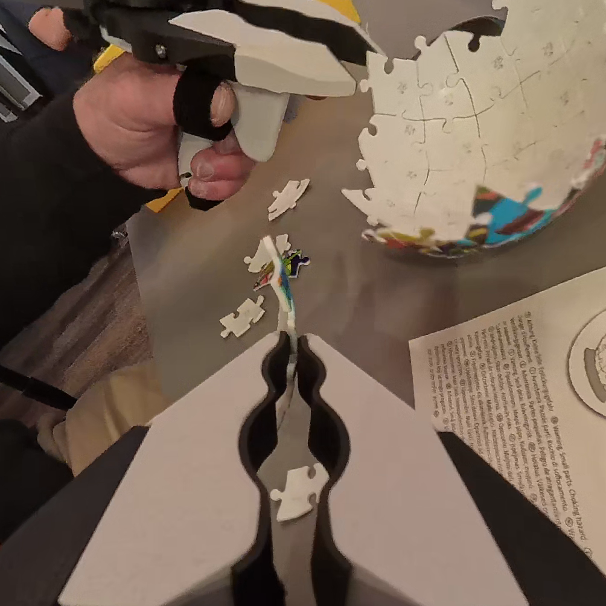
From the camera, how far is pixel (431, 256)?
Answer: 262 mm
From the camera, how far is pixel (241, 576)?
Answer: 63 mm
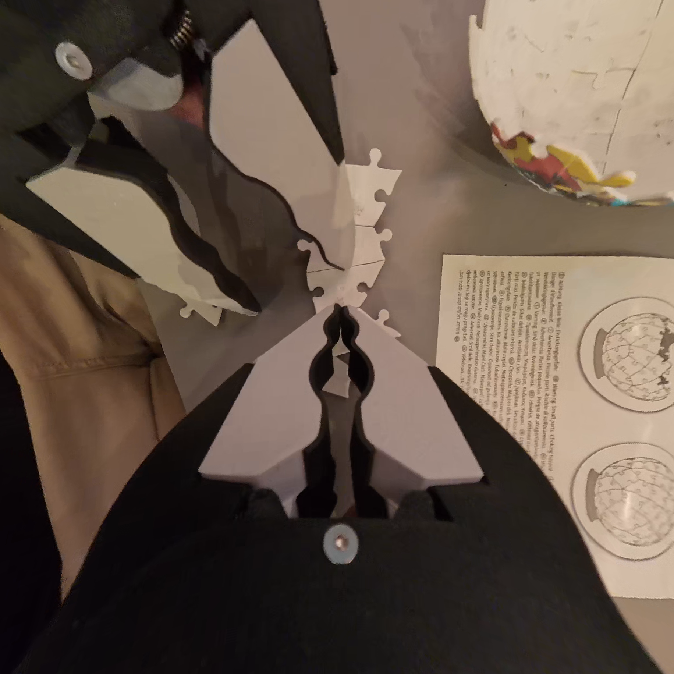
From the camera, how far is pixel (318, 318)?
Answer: 121 mm
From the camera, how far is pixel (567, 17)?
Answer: 130 mm
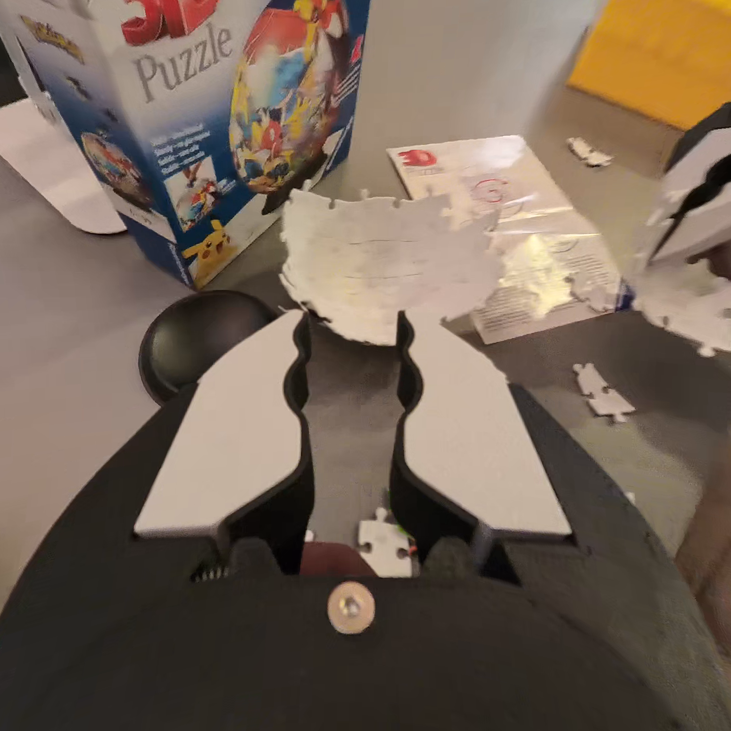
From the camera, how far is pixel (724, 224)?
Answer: 183 mm
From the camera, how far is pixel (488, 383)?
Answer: 94 mm
